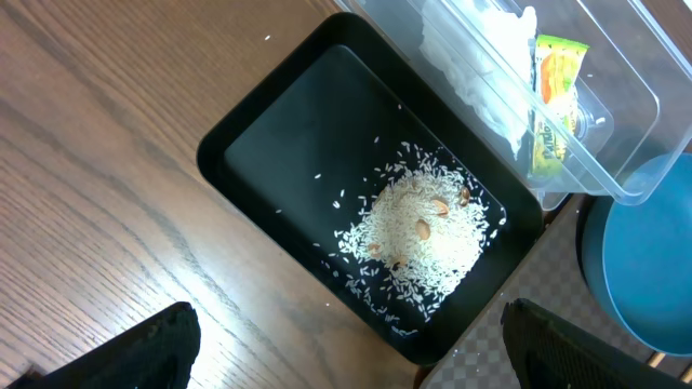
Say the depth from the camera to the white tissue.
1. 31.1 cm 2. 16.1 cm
1.
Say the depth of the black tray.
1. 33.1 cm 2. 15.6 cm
1.
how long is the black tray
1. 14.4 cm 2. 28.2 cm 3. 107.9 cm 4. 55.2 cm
2.
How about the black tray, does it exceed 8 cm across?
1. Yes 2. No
1.
